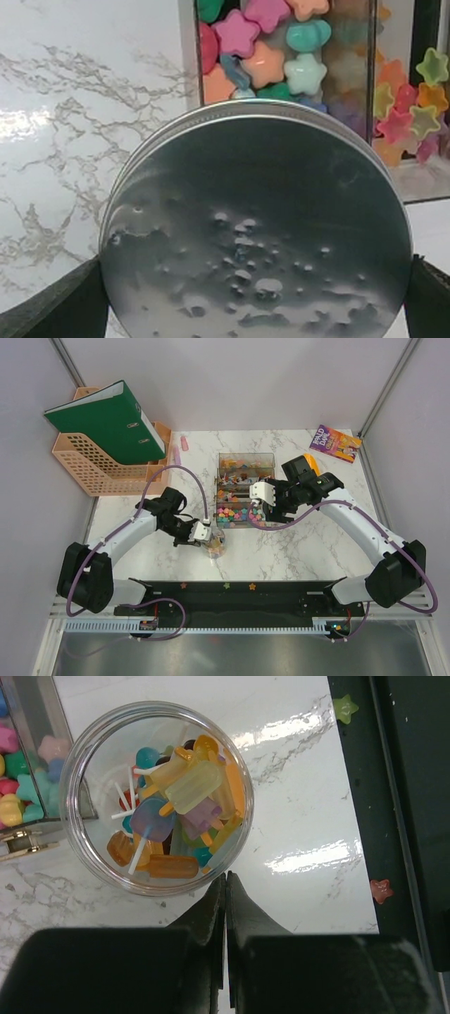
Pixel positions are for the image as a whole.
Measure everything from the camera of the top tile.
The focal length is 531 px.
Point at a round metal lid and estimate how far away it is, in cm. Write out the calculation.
Location: (257, 233)
Opposite edges: (100, 247), (410, 247)
Apparent size = 410 - 100 = 310 px
True size: about 7.9 cm
Distance = focal length * true size / apparent size = 531 * 7.9 / 310 = 13.5 cm
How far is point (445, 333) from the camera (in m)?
0.114
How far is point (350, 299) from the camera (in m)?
0.139
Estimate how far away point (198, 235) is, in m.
0.131
